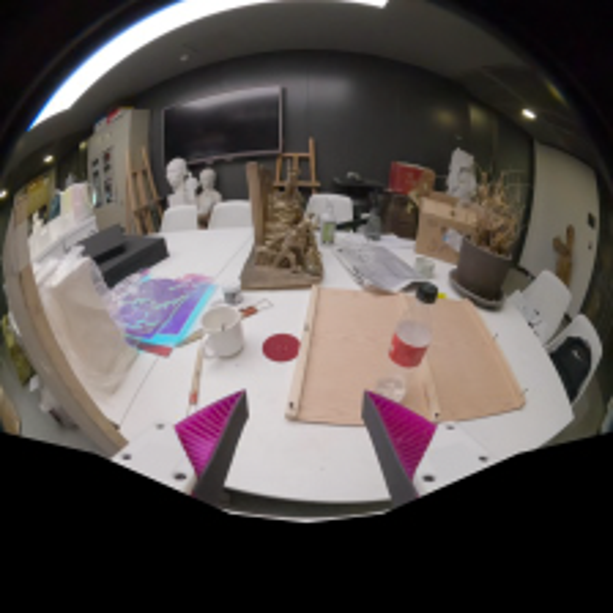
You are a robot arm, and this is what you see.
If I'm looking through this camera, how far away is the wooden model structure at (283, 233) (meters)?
The camera is 0.801 m from the wooden model structure at (283, 233).
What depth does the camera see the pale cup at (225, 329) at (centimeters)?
About 44.9 cm from the camera.
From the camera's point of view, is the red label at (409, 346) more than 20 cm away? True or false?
True
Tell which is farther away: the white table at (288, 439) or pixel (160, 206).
Pixel (160, 206).
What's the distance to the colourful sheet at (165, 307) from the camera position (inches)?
Somewhere near 23.3 in.
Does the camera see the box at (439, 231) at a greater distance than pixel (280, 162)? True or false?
False
